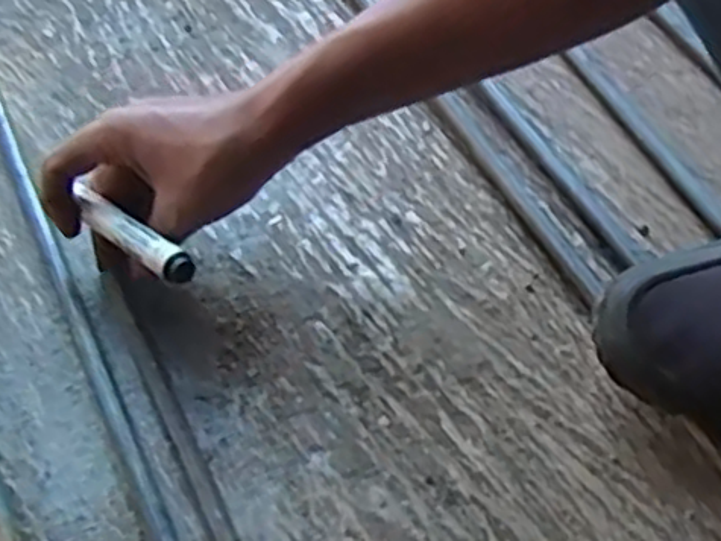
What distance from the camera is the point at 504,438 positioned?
1.508 ft

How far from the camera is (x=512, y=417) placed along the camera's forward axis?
467mm

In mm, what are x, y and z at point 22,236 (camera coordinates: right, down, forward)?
(-201, -20, 539)

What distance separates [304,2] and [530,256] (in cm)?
27.6

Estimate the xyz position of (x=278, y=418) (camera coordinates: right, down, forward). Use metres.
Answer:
(-0.042, 0.076, 0.465)

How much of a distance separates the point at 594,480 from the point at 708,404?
0.212 ft

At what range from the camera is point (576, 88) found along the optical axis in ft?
2.000

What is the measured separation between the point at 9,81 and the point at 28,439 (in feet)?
0.927

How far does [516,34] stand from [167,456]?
266mm

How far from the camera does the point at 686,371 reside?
16.84 inches

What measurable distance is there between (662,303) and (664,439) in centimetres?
7.4

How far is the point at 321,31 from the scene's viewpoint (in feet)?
2.168

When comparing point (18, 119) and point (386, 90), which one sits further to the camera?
point (18, 119)

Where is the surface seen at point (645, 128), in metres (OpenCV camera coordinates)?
(0.185, -0.092, 0.596)

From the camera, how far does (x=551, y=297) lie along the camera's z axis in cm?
51.3

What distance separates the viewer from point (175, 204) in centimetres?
44.8

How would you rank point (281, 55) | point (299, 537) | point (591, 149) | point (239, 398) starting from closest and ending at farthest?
point (299, 537), point (239, 398), point (591, 149), point (281, 55)

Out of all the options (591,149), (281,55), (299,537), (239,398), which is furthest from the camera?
(281,55)

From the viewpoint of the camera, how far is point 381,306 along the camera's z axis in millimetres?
510

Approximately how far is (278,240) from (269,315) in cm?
5.5

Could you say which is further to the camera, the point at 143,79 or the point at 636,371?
the point at 143,79

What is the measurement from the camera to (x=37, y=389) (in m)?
0.475
